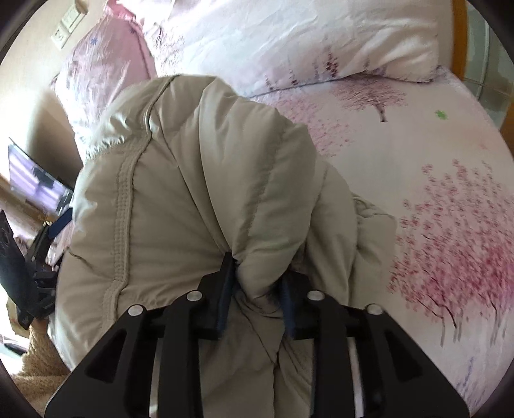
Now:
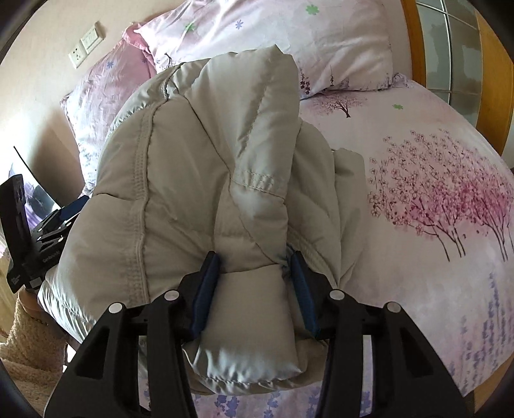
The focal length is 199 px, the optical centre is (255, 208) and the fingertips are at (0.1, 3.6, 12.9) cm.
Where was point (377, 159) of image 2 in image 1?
[411, 201]
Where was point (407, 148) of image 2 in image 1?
[446, 188]
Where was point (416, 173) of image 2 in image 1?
[450, 231]
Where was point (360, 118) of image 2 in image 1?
[397, 126]
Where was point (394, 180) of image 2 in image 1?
[423, 239]
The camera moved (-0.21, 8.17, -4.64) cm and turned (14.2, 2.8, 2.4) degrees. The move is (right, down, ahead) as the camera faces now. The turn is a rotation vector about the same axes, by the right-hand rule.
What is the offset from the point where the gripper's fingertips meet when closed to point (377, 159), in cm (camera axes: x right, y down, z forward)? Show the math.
In image 1: (411, 201)
Lens distortion: too large to triangulate
Depth by eye: about 19.7 cm
Right of the camera: about 14.3 cm
Down from the camera: about -5.9 cm
From the fingertips = (right, down, depth) - fingertips = (14.3, -5.9, 19.7) - (0.1, 3.6, 12.9) = (14.2, -9.5, 6.8) cm
Would closing now pinch that exact spot? no
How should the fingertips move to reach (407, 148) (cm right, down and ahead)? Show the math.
In image 1: (446, 188)
Lens distortion: too large to triangulate
Depth by eye: about 19.0 cm
Right of the camera: about 19.4 cm
Down from the camera: about -7.7 cm
From the fingertips = (right, down, depth) - fingertips = (19.4, -7.7, 19.0) - (0.1, 3.6, 12.9) = (19.3, -11.3, 6.1) cm
Would closing now pinch that exact spot? no
